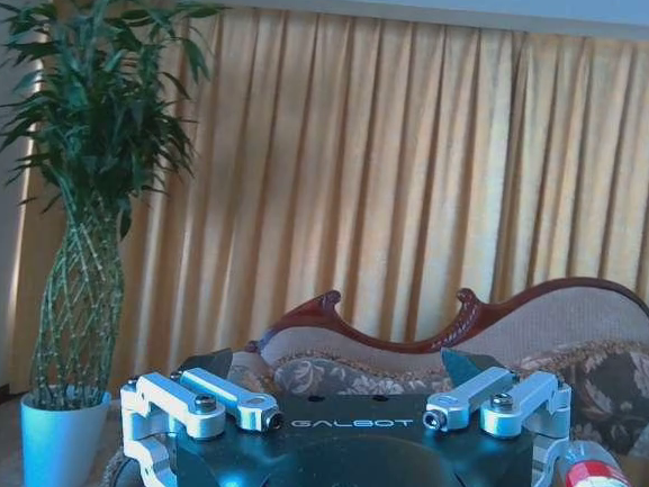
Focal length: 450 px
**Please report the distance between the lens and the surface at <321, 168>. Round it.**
about 2.4 m

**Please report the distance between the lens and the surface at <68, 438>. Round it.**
about 1.7 m

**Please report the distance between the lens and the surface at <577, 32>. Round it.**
about 2.4 m

